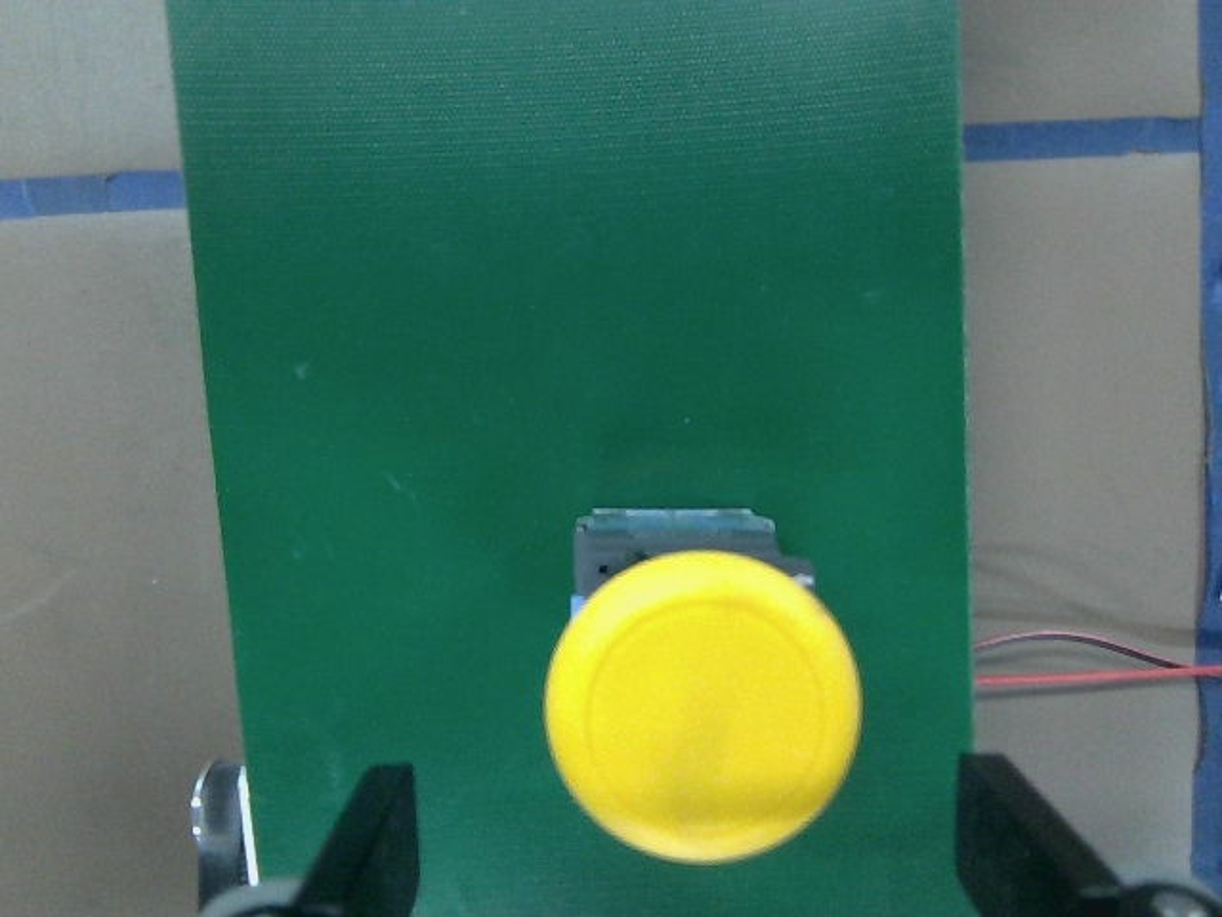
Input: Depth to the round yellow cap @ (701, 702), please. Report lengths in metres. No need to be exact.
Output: It's 0.13 m away.
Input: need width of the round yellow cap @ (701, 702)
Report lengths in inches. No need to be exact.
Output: Probably around 2 in.
